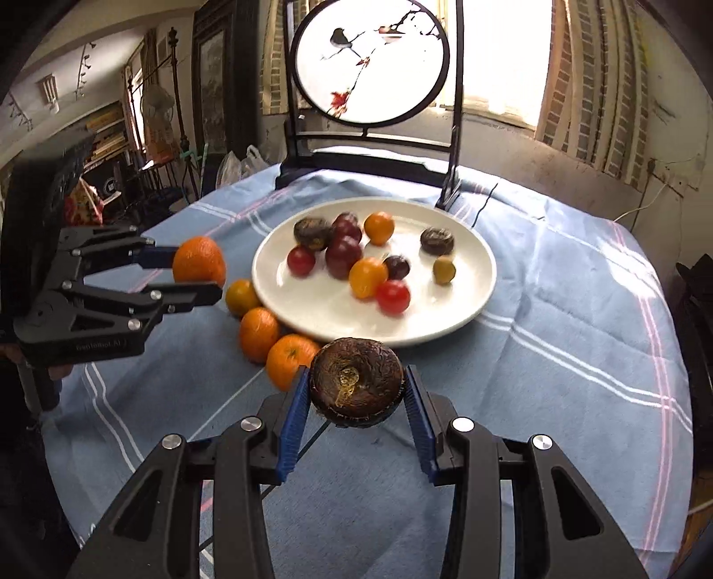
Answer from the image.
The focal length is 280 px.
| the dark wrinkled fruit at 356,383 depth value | 4.2 in. |
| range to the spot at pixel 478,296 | 9.3 in. |
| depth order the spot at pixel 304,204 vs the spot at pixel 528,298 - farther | The spot at pixel 304,204. |
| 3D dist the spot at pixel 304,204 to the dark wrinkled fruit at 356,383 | 15.8 in. |
